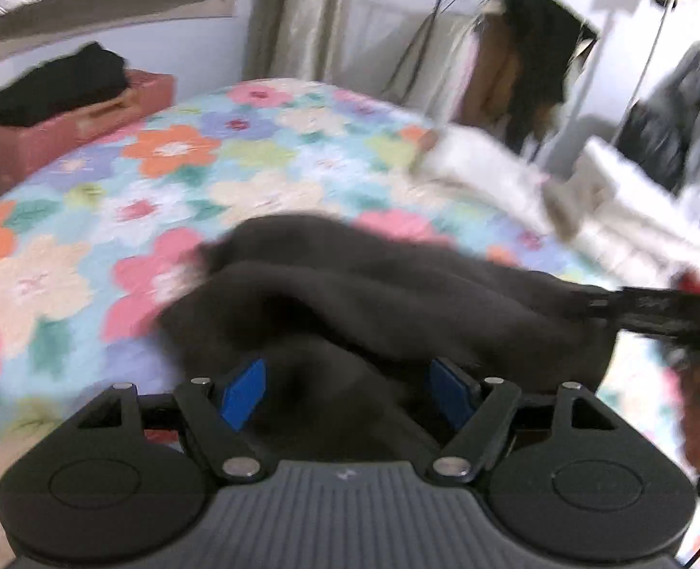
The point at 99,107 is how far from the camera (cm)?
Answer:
From where the picture was taken, the point at 99,107 is about 50.1 centimeters away.
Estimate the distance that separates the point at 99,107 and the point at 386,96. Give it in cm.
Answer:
Taking depth into account, the point at 99,107 and the point at 386,96 are 112.8 centimeters apart.
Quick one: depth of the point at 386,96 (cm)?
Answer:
The point at 386,96 lies at roughly 133.1 centimeters from the camera.
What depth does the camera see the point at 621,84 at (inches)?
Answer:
The point at 621,84 appears at a camera distance of 41.4 inches.
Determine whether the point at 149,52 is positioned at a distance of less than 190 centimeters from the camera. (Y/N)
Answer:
Y
